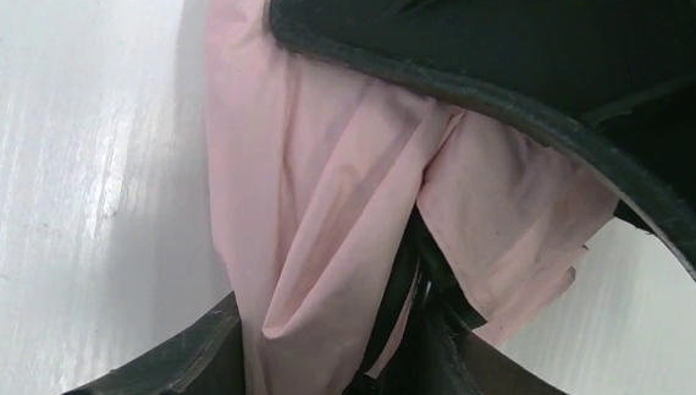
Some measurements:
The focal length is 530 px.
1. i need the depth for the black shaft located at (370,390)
0.123 m
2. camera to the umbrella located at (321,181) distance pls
0.117 m
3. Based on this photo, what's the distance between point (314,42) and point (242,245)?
0.048 m
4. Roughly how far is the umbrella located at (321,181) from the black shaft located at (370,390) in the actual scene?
0.051 m
